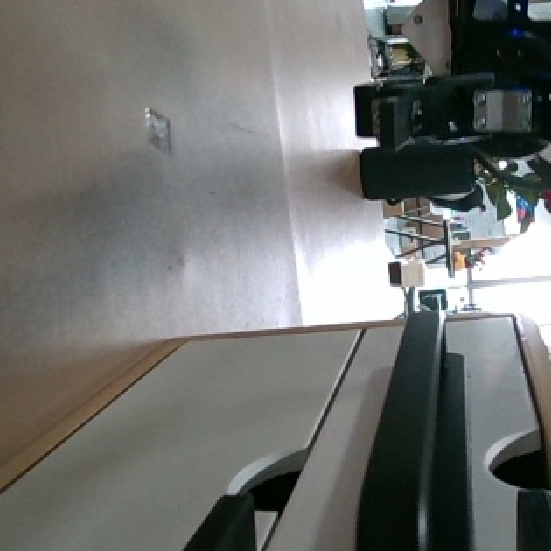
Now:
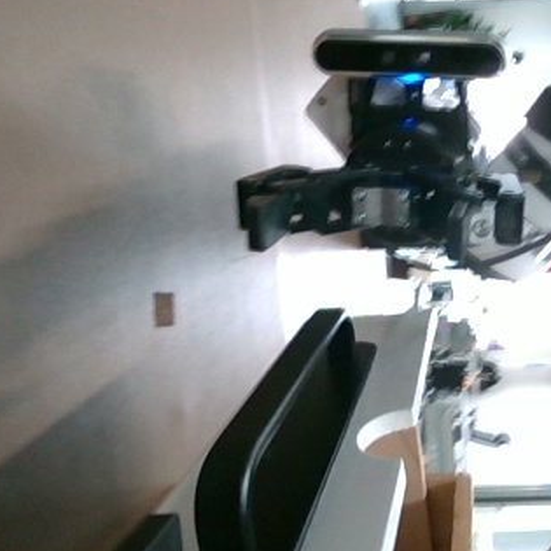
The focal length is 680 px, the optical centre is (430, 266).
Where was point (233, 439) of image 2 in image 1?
moved
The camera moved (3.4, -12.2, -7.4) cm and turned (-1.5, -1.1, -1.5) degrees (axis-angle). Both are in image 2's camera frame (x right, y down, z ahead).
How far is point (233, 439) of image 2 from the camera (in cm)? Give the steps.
In image 1: it moved, so can't triangulate
Depth ≈ 19.6 cm
